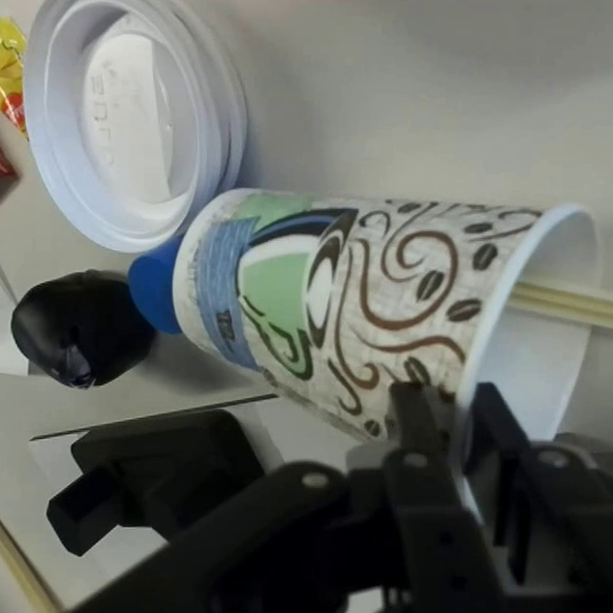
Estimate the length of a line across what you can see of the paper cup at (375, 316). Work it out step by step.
Physical size ≈ 13.0 cm
Edge pixels: (175, 307), (588, 327)
Size in pixels = √((588 − 175)² + (327 − 307)²) = 413 px
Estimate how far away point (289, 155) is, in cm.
26.1
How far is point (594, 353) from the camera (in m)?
0.233
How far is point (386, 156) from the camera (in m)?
0.240
